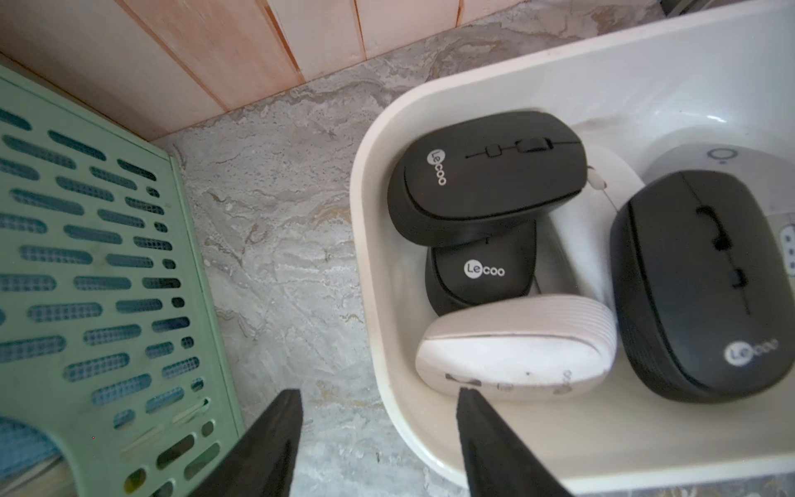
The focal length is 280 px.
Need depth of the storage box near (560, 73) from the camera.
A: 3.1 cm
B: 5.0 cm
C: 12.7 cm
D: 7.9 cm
C
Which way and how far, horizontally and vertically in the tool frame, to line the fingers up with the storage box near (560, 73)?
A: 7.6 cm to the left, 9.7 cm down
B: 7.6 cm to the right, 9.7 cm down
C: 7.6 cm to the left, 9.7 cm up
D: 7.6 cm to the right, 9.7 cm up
D
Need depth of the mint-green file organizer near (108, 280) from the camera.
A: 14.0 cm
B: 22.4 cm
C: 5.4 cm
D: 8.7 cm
A
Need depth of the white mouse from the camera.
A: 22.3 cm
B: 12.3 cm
B
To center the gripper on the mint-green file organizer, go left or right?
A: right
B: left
B
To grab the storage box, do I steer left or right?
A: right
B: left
A
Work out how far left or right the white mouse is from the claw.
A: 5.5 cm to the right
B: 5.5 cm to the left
A
